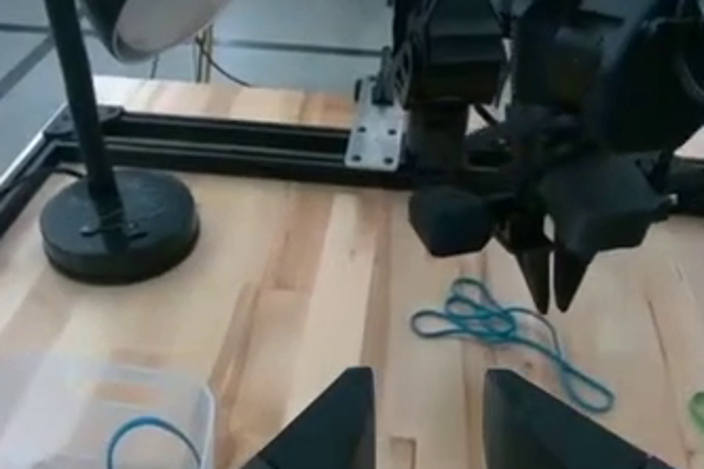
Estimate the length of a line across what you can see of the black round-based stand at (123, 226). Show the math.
Actual size ≈ 11.7 cm
Endpoints: (45, 242), (195, 212)
Apparent size = √((195 - 45)² + (242 - 212)²) = 153 px
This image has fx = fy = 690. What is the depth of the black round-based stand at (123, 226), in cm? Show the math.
Distance = focal length · actual size / apparent size = 690 · 11.7 / 153 = 52.8 cm
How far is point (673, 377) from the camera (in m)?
0.49
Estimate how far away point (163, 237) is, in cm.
54.6
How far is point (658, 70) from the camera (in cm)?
31.9
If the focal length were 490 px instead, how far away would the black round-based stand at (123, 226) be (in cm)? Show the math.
Distance = focal length · actual size / apparent size = 490 · 11.7 / 153 = 37.5 cm
